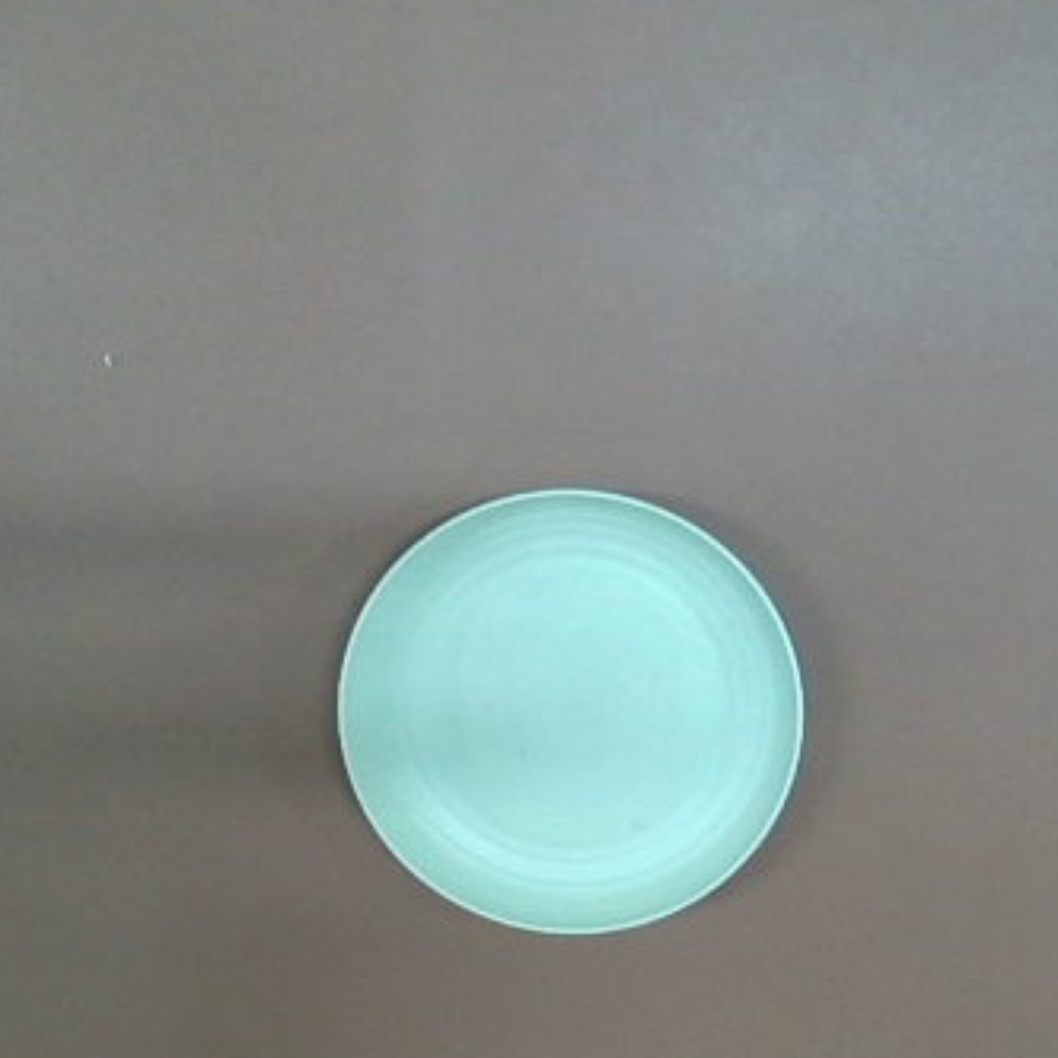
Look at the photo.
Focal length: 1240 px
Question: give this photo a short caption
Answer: mint green plate on a grayish-brown surface

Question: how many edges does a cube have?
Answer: 12

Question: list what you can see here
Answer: a light green plate, a tiny pale speck, a gray-brown surface

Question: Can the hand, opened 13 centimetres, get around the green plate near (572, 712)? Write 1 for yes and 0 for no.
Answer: 0

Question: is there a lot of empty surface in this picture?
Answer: yes, most of it is bare

